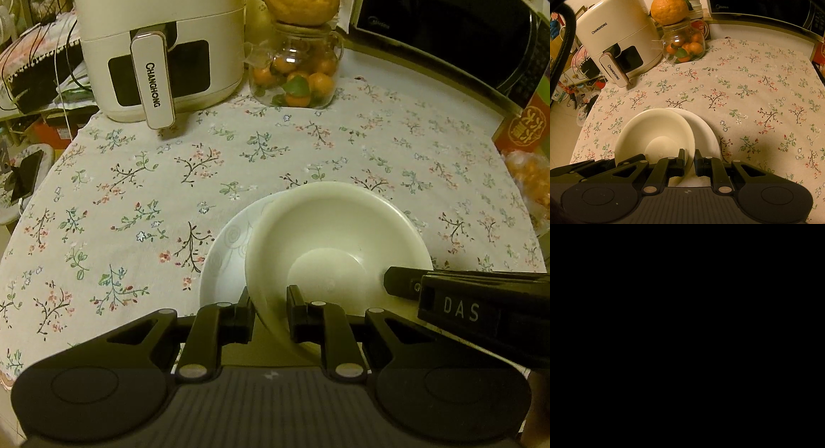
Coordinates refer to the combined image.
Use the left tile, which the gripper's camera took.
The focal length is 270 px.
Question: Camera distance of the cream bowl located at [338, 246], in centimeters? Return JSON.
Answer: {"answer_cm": 18.3}

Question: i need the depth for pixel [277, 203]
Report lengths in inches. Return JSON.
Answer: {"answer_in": 6.2}

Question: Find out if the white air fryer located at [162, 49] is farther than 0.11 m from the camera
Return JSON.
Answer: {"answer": true}

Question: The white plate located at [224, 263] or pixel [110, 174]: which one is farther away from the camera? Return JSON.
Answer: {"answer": "pixel [110, 174]"}

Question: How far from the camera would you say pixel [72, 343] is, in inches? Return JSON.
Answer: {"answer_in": 6.2}

